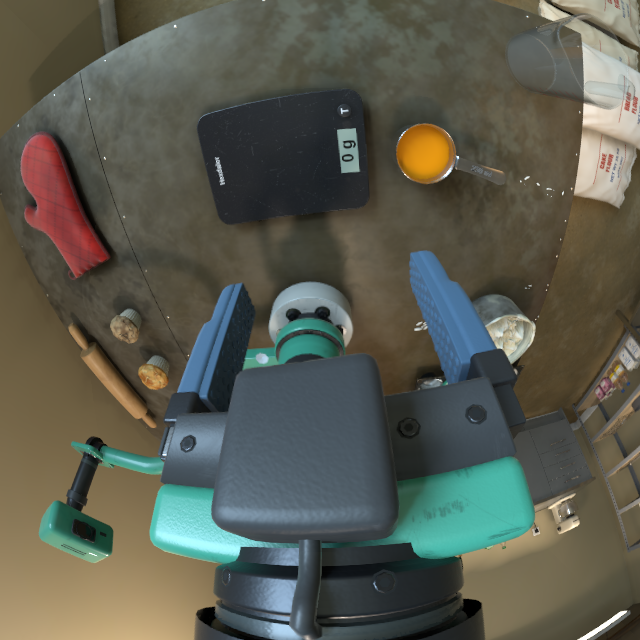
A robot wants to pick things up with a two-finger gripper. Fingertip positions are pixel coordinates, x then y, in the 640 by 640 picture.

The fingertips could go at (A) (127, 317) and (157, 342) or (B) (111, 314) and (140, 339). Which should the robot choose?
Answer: B

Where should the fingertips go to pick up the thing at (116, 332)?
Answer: [[112, 311], [144, 336]]

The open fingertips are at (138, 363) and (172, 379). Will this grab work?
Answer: Yes

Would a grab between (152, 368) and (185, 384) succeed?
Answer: No

